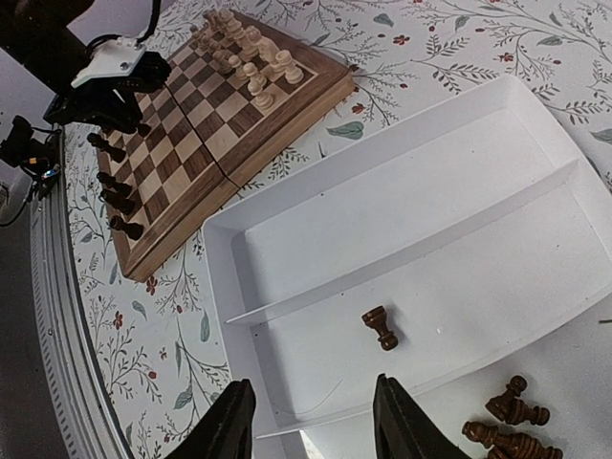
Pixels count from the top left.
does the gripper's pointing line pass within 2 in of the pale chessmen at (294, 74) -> no
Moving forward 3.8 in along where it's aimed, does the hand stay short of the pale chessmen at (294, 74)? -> yes
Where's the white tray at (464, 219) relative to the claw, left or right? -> right
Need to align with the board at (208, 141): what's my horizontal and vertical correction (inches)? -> 3.7 left / 1.4 up
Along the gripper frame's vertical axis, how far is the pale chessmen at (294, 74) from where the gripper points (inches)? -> 3.8 up
